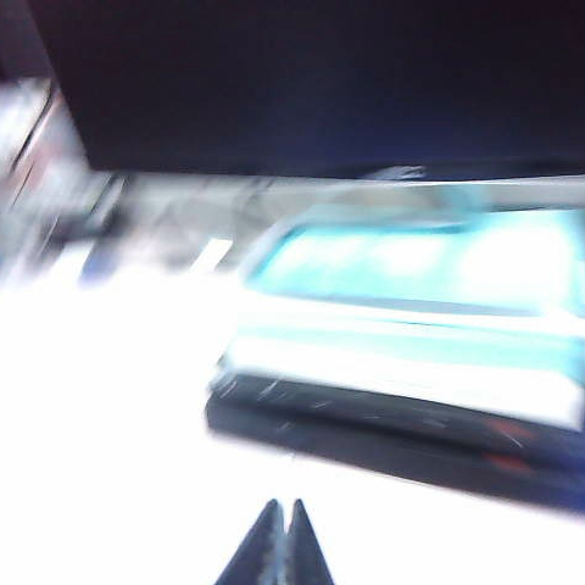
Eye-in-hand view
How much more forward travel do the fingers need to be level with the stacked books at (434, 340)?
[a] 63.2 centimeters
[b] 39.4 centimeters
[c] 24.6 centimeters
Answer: [c]
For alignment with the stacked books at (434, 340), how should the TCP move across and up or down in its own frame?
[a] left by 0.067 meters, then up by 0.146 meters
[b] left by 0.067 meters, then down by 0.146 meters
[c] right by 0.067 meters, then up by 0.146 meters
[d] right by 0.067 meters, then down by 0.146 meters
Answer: [d]
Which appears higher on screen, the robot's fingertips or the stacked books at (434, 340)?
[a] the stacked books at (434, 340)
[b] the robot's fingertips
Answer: [a]
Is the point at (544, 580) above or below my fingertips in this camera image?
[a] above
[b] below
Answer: [b]
